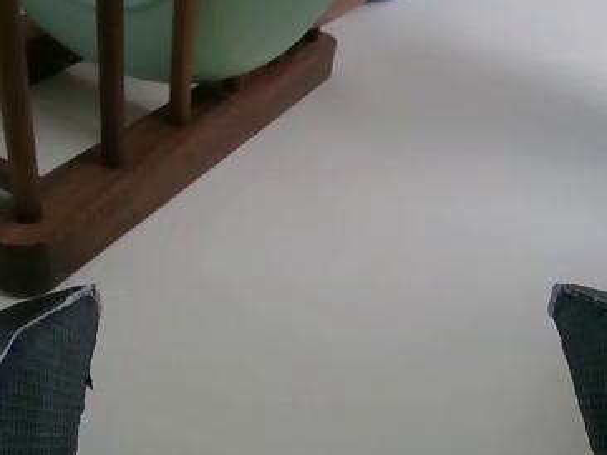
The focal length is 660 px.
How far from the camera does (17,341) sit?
0.072 m

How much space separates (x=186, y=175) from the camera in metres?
0.248

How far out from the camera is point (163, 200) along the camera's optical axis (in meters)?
0.238

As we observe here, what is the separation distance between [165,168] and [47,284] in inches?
2.48

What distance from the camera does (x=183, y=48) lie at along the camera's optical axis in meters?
0.230

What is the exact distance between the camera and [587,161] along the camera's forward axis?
317mm

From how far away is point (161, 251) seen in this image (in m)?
0.218

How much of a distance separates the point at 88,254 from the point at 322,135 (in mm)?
131

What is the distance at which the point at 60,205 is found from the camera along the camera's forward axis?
200 millimetres

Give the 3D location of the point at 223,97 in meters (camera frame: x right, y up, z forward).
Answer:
(-0.034, 0.054, 0.273)

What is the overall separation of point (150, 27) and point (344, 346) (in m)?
0.137

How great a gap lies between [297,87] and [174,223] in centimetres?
11.7

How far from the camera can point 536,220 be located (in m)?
0.269

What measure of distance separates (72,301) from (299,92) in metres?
0.243

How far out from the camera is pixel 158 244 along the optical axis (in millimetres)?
221

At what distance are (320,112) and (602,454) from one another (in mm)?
244

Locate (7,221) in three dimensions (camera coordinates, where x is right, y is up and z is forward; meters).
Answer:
(-0.088, 0.002, 0.190)

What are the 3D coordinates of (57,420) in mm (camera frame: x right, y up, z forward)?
(-32, -25, 81)
